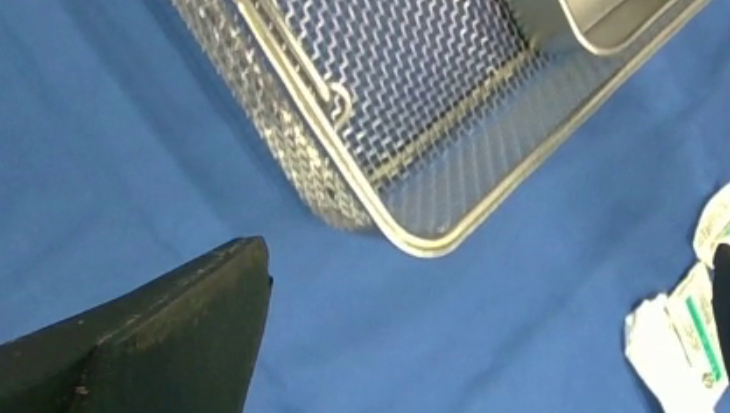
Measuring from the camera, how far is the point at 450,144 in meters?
0.373

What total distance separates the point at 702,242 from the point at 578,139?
0.134m

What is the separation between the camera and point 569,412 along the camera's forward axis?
0.422m

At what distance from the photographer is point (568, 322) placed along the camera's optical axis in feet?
1.380

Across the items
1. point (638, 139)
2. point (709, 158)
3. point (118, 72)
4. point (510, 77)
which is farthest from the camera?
point (709, 158)

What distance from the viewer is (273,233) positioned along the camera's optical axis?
0.332 m

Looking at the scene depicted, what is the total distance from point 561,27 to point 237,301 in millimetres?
280

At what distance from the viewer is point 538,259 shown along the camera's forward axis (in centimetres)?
40.9

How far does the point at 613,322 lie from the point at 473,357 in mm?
107

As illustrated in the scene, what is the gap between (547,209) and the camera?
1.351 feet

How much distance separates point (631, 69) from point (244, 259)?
272mm

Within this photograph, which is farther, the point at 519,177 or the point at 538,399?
the point at 538,399

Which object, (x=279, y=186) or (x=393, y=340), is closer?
(x=279, y=186)

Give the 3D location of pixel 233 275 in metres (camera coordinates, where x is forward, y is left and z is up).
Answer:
(0.136, 0.022, -0.012)

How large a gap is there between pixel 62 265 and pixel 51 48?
0.077m

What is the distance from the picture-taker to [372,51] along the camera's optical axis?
0.352 m

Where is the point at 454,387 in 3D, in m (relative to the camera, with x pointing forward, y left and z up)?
(0.380, -0.045, -0.090)

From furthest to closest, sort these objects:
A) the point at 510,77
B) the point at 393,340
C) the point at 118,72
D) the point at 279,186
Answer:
the point at 510,77, the point at 393,340, the point at 279,186, the point at 118,72

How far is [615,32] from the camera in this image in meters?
0.392

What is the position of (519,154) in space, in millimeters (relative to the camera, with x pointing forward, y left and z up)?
(325, -68, 22)

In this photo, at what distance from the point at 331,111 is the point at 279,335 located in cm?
11.0

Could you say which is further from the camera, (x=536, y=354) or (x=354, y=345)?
(x=536, y=354)

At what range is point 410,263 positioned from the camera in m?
0.367
